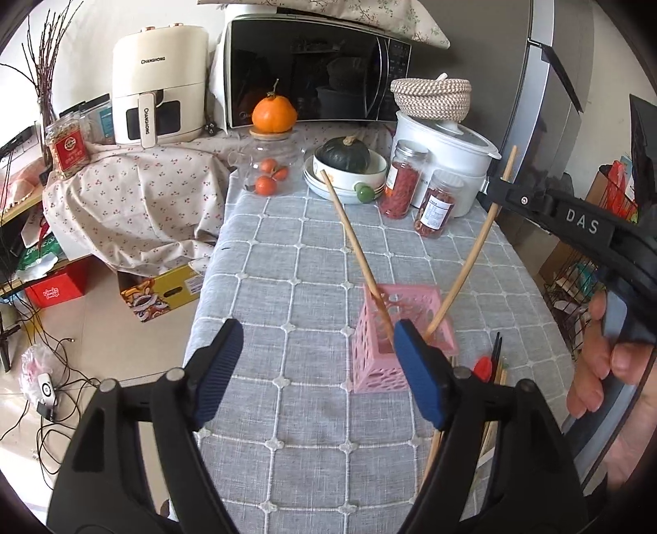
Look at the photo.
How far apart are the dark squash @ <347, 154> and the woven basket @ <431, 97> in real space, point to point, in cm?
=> It's about 20.5 cm.
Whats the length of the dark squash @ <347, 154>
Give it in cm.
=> close to 10.6 cm
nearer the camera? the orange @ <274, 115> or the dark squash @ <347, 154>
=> Looks like the orange.
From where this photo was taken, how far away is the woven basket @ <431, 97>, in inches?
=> 14.4 in, roughly.
